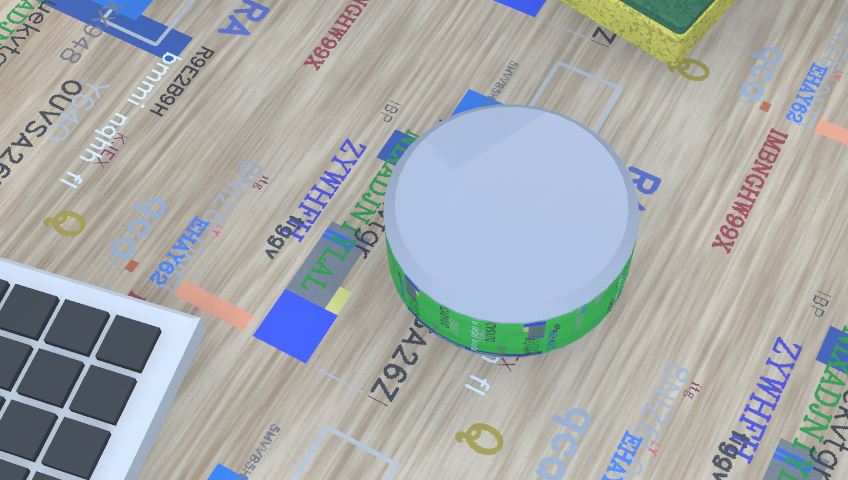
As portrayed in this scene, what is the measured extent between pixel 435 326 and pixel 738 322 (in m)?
0.10

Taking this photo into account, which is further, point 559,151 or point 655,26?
point 655,26

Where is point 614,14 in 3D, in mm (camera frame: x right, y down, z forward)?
(74, -87, 465)

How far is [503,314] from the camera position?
38.0cm

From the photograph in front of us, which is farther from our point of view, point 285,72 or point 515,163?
point 285,72

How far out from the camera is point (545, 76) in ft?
1.53

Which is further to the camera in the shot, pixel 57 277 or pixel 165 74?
pixel 165 74

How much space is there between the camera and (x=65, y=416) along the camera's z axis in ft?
1.27

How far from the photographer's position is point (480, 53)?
1.552 ft

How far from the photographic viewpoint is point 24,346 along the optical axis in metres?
0.40

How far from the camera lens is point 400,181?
0.40m

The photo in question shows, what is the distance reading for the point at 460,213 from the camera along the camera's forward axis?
39.6 centimetres

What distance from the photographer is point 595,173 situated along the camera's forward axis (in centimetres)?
40.2

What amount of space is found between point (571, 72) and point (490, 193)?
0.09 meters

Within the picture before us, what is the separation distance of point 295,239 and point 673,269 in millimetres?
135

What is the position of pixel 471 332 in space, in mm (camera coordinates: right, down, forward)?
(15, 30, 392)

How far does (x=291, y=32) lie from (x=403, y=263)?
0.445ft
